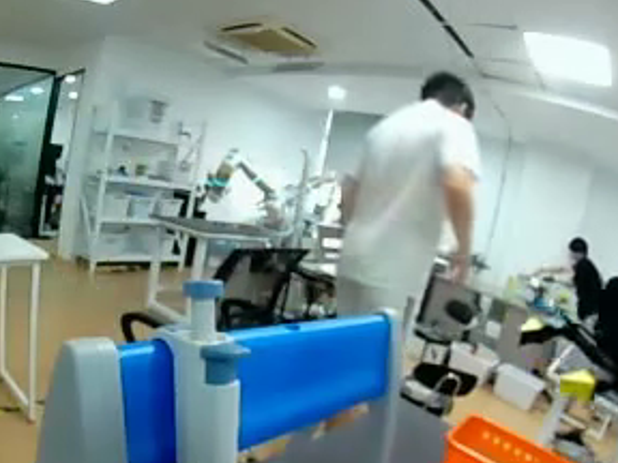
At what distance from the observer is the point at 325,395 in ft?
0.999

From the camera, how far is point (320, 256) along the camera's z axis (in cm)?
245.9

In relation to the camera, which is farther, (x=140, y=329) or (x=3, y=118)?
(x=3, y=118)

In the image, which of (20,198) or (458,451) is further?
(20,198)

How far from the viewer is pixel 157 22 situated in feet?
12.970

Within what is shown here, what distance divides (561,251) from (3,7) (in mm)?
6085

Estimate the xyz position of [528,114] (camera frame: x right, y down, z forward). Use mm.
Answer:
(2193, -1254, 4064)

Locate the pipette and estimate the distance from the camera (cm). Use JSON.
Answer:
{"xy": [207, 455], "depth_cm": 18.2}

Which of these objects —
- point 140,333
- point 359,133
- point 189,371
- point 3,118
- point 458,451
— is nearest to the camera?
point 189,371

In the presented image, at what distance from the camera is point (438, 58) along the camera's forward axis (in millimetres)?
3801

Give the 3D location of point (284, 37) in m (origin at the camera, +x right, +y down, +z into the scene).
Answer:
(-0.139, -1.854, 4.060)

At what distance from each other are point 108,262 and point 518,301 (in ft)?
13.286

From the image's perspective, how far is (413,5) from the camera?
2885mm

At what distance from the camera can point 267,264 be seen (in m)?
1.463

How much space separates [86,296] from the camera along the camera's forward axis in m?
3.362

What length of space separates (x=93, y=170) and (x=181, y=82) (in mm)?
1429

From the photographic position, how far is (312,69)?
4756 mm

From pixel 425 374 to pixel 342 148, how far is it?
460.4 cm
